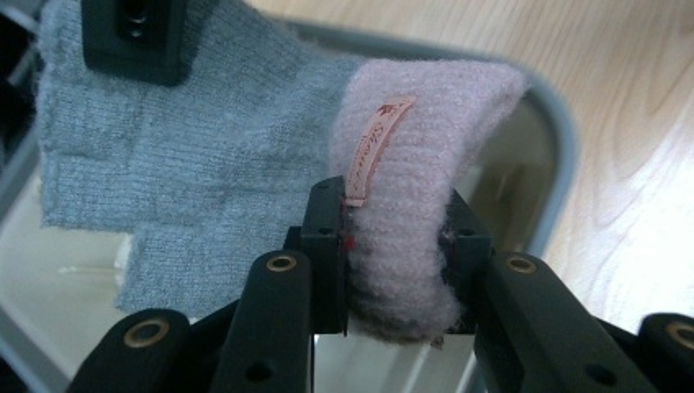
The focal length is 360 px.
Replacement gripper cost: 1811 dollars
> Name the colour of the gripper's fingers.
Black
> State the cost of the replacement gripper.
1811 dollars
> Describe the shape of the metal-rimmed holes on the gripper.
Round
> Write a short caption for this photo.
Gripper holding knitted fabric over a bin
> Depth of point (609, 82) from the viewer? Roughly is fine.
0.20 meters
